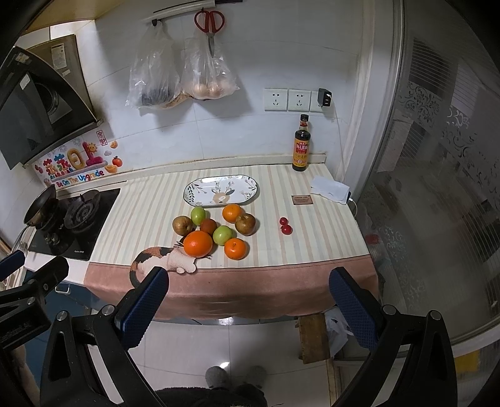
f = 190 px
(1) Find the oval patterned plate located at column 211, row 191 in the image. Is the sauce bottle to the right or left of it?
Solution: right
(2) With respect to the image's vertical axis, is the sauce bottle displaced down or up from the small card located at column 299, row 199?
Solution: up
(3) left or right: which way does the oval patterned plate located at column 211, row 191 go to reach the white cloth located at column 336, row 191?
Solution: right
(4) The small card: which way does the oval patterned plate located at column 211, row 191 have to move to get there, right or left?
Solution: right
